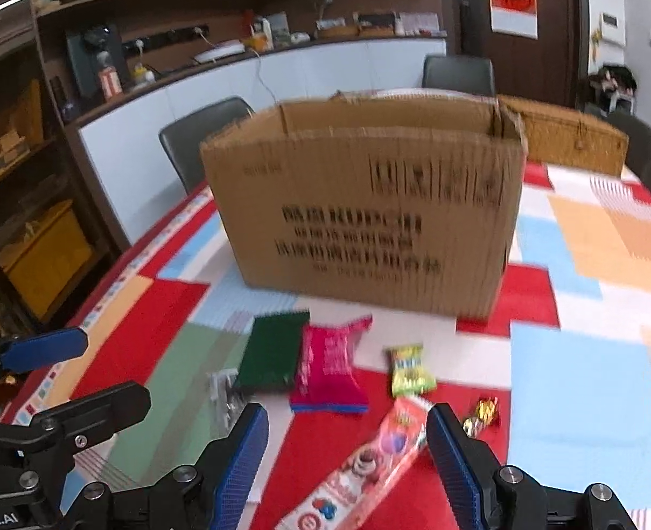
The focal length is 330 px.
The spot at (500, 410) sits 19 centimetres from the camera.
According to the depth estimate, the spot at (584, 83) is 147 centimetres from the camera.
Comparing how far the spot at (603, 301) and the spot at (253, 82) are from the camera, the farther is the spot at (253, 82).
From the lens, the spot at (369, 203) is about 22 centimetres away.
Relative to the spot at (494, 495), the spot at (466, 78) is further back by 136 centimetres.
